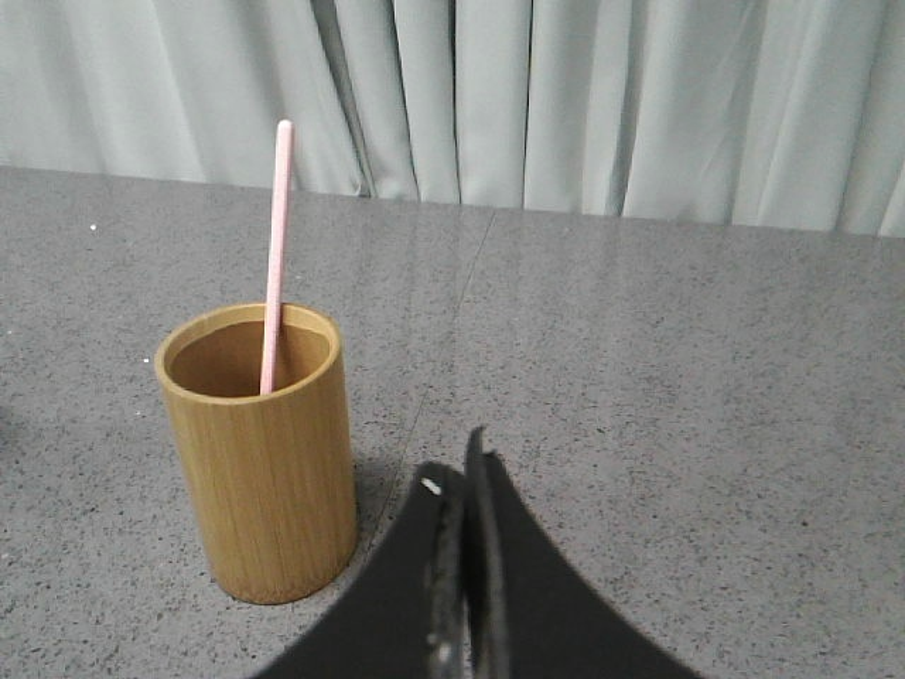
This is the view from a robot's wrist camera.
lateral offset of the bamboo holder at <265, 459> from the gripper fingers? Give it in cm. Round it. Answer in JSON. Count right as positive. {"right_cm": -8}
